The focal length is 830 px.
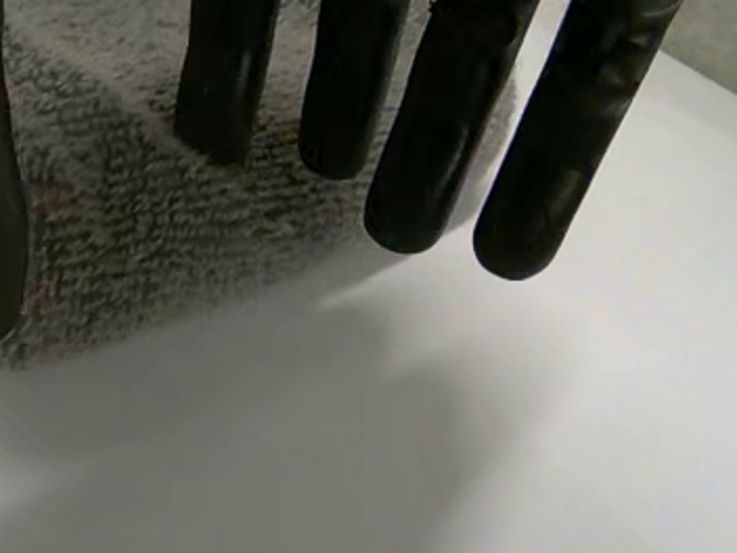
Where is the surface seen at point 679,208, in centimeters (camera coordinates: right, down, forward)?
(15.9, -3.5, 45.5)

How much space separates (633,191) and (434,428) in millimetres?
213

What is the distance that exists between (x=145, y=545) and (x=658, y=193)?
13.16 inches

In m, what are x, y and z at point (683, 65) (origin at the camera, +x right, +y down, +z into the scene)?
(0.229, -0.155, 0.652)

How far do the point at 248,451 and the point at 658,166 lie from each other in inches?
12.36

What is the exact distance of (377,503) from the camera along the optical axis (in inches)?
10.74

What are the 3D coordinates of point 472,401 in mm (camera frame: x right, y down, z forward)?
(38, 47, 317)

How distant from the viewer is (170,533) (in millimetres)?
240

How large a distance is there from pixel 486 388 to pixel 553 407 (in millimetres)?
28

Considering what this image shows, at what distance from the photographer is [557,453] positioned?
0.32 meters

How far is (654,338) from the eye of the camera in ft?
1.24

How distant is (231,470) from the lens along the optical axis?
0.858ft

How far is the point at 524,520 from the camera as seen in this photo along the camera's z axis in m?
0.29

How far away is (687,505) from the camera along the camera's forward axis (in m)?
0.32

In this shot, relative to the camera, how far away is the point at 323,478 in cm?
27.2

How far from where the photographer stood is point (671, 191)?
0.47m

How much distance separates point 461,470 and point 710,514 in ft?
0.33
